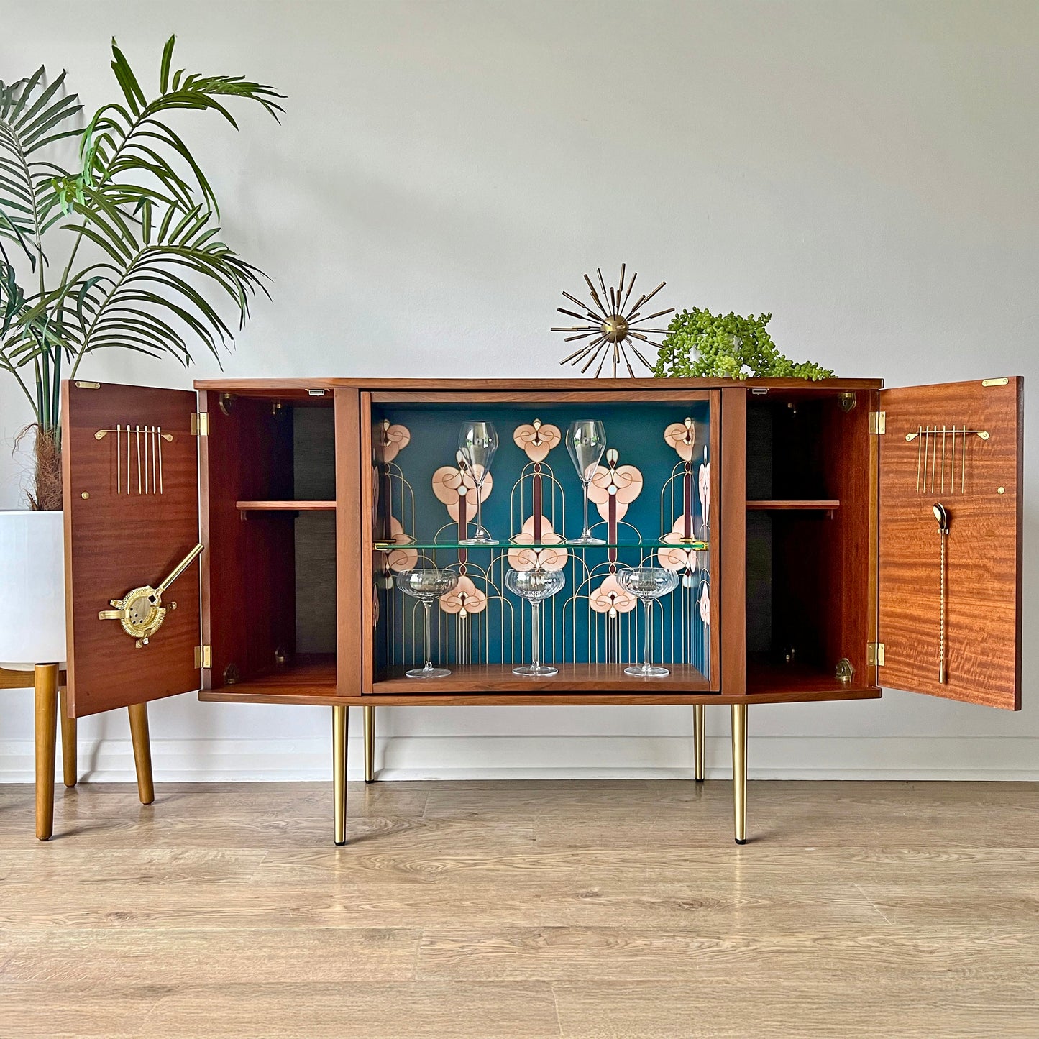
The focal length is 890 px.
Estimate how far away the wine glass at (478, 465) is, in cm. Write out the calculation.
Opposite edges: (478, 421), (478, 543)
Actual span ≈ 29.7 cm
Span in pixels = 543 - 421 = 122 px
Distance = focal length * actual span / span in pixels = 890 * 29.7 / 122 = 216.7 cm
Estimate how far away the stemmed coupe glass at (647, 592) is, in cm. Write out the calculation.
Opposite edges: (647, 567), (647, 677)
Actual span ≈ 26.6 cm
Span in pixels = 677 - 567 = 110 px
Distance = focal length * actual span / span in pixels = 890 * 26.6 / 110 = 215.2 cm
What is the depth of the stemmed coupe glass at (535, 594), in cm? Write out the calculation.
Opposite edges: (535, 568), (535, 677)
Actual span ≈ 26.2 cm
Span in pixels = 677 - 568 = 109 px
Distance = focal length * actual span / span in pixels = 890 * 26.2 / 109 = 213.9 cm
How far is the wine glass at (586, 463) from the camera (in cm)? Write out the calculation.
Opposite edges: (586, 419), (586, 544)
Actual span ≈ 30.2 cm
Span in pixels = 544 - 419 = 125 px
Distance = focal length * actual span / span in pixels = 890 * 30.2 / 125 = 215.0 cm
